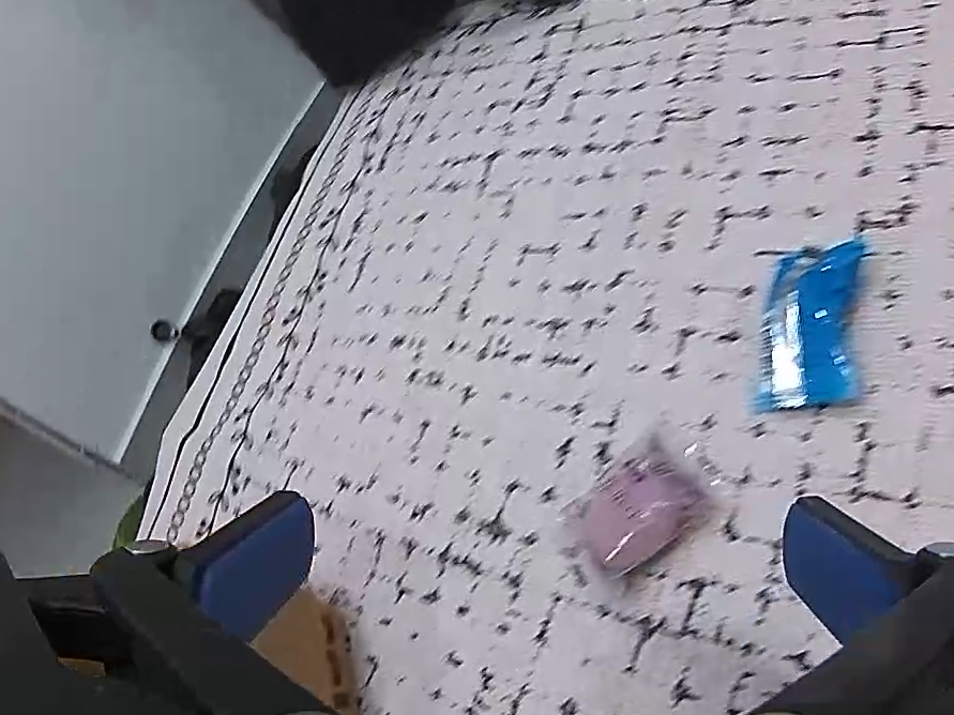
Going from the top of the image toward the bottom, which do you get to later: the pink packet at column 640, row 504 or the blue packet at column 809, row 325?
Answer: The pink packet
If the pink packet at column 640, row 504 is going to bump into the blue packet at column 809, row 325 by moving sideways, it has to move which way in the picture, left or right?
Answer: Right
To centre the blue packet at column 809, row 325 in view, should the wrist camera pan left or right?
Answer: Right
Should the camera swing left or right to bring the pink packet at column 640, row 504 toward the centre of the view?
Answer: Right
